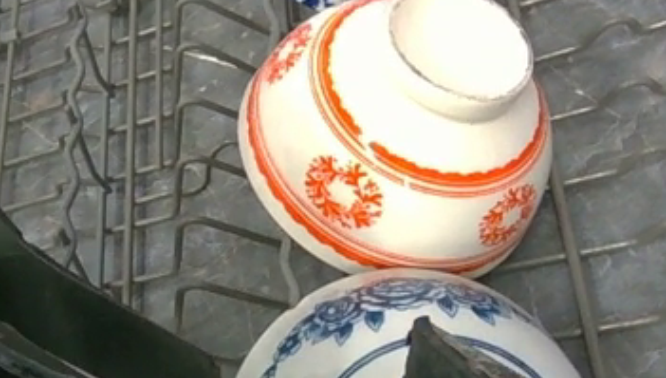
The Euclidean distance from the surface at <84, 206> to the surface at <391, 266> measures 8 inches.
The nearer to the camera, of the surface at <84, 206> and the surface at <241, 306>, is the surface at <241, 306>.
As the crow flies, the surface at <437, 365> to the surface at <532, 297> is 7 inches.
For the surface at <437, 365> versus the surface at <532, 297>, the deeper object is the surface at <532, 297>.
The surface at <632, 181> is at a depth of 13 inches.
The surface at <391, 266> sits 11 inches from the camera.
The real-world distance between the surface at <241, 306> and the surface at <632, 181> is approximately 6 inches.
The photo places the surface at <422, 38> at a depth of 11 inches.
